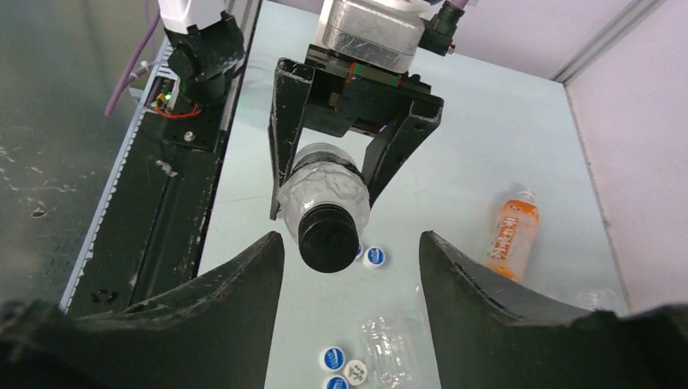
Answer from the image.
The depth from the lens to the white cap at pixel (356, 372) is 17.9 inches.
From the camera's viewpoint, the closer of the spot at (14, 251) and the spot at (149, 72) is the spot at (14, 251).
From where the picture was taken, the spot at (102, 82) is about 21.4 inches away.
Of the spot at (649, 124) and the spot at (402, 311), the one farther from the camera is the spot at (649, 124).
